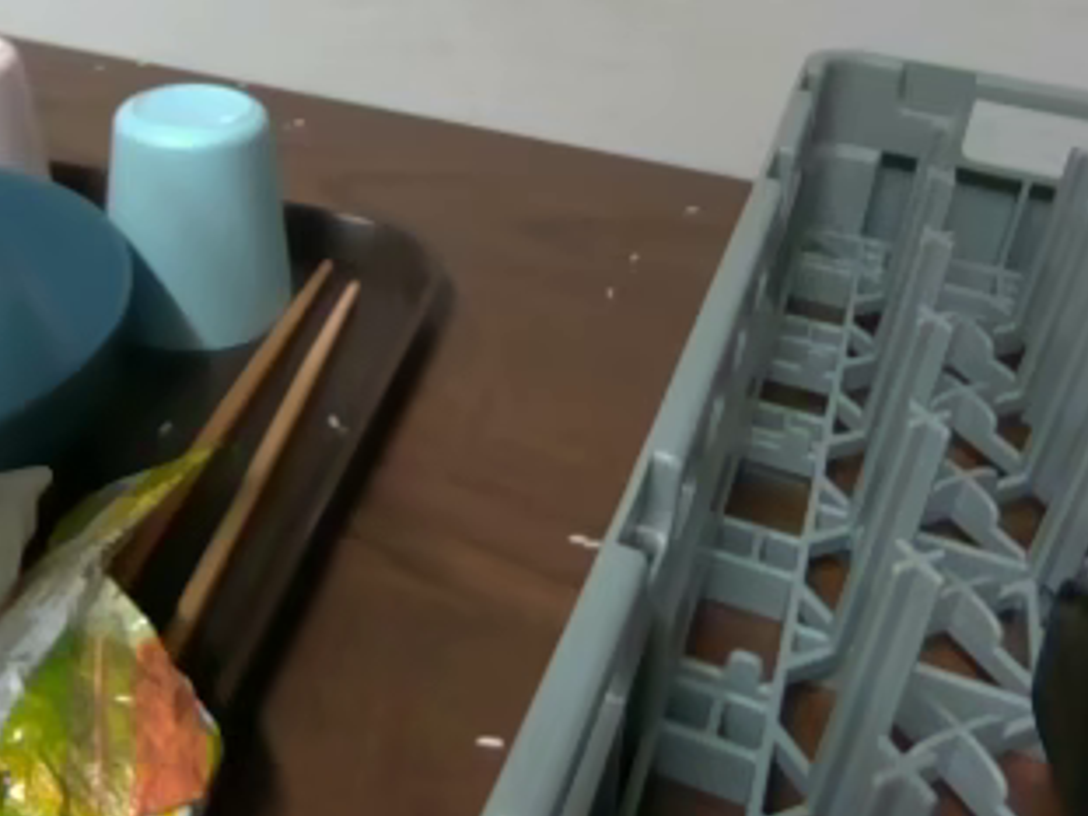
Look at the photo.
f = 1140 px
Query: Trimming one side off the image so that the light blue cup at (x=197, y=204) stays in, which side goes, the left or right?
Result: right
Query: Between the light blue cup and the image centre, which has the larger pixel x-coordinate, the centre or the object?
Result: the centre
